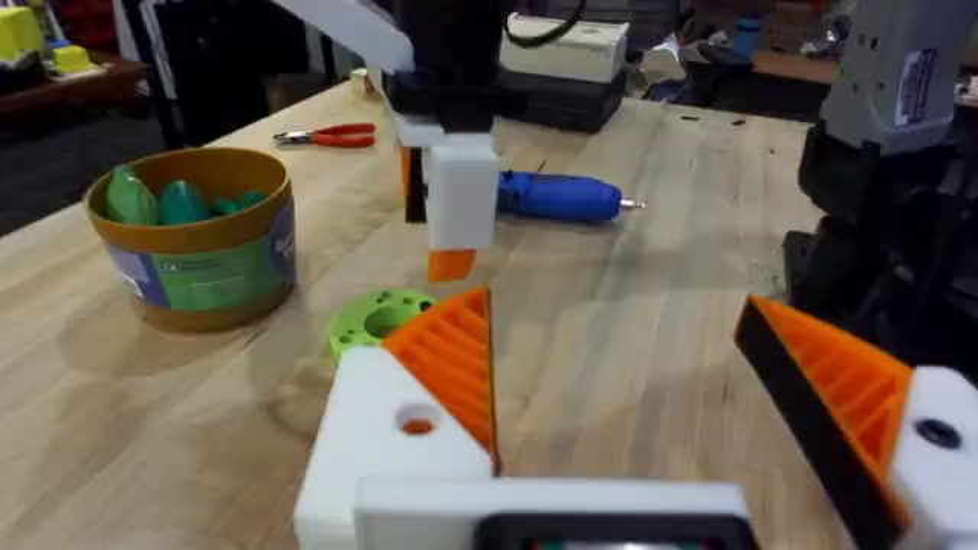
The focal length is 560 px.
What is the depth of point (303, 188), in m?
0.632
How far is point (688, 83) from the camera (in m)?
1.504
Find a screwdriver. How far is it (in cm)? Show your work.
Location: (558, 197)
Edge pixels: (569, 220), (573, 175)
Size in the image = sqrt((573 - 569)^2 + (220 - 175)^2) = 45 px
Physical size: about 4.4 cm
Distance = focal length * physical size / size in the image = 560 * 4.4 / 45 = 54.8 cm
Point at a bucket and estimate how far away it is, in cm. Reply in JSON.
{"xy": [205, 269], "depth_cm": 38.6}
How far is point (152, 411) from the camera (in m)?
0.362
